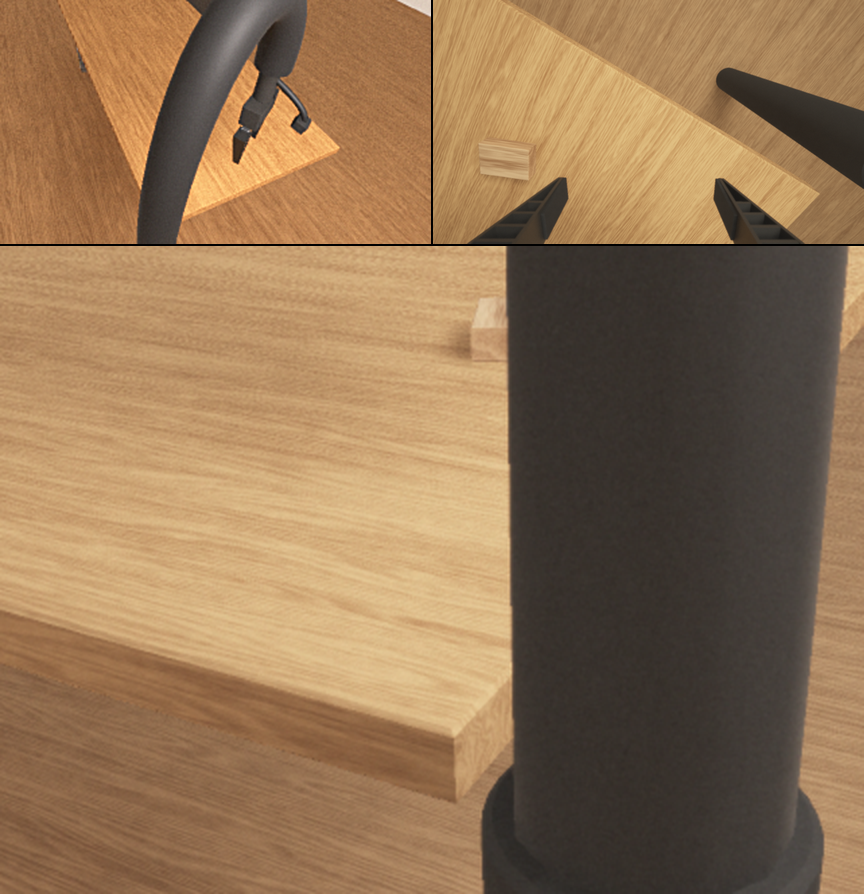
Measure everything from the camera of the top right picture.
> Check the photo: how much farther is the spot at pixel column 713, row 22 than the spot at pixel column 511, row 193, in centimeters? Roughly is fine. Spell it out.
fifty-seven centimetres
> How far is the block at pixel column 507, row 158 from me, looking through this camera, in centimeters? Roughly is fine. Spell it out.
twenty-nine centimetres
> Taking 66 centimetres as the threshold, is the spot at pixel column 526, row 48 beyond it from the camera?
no
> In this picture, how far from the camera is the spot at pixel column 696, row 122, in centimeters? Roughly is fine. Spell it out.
twenty-nine centimetres
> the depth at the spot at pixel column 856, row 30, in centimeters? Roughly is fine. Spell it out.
eighty-nine centimetres
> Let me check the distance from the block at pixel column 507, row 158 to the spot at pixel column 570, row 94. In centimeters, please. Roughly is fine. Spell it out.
ten centimetres
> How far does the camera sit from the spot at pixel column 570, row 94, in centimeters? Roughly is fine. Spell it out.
twenty-eight centimetres
